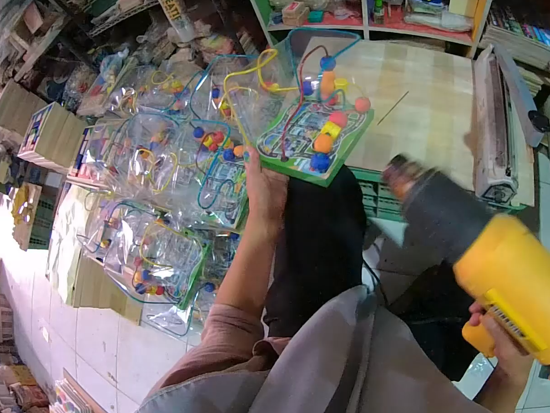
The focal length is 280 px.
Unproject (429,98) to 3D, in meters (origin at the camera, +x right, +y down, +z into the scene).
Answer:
(0.342, -0.260, 0.539)

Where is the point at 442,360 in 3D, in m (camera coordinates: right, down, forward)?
(0.284, 0.271, 0.372)

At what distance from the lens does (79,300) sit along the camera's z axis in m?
0.944

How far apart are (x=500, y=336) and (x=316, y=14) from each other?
0.832 meters

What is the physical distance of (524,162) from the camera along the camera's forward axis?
40.7 centimetres

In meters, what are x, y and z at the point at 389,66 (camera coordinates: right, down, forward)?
(0.272, -0.366, 0.606)

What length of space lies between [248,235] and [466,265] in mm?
340

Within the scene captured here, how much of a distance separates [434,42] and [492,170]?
0.445 meters

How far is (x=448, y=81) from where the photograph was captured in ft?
1.786

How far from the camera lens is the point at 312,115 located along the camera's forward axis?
53.7 cm

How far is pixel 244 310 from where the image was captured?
418mm

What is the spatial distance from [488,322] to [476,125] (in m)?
0.493

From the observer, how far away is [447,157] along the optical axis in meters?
0.498

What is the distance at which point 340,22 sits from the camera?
0.640 meters

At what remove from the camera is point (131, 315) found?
1.022 meters

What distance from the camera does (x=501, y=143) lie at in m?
0.391
